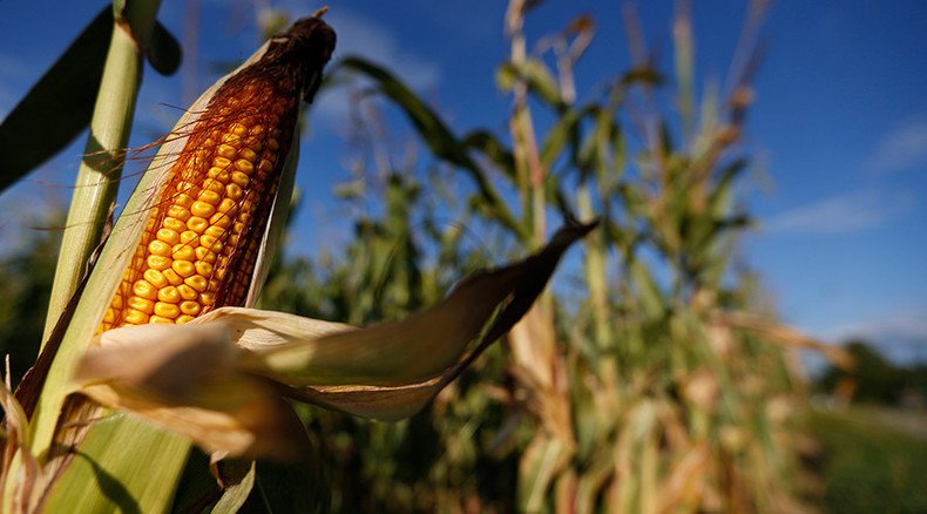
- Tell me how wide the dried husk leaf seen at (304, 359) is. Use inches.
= 1.7
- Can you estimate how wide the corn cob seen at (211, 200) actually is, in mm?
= 47
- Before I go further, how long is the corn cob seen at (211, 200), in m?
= 0.226
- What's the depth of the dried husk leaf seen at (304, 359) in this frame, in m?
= 0.188
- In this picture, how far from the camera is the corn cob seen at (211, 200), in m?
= 0.246
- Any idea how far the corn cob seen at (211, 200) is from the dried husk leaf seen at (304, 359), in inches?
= 3.9
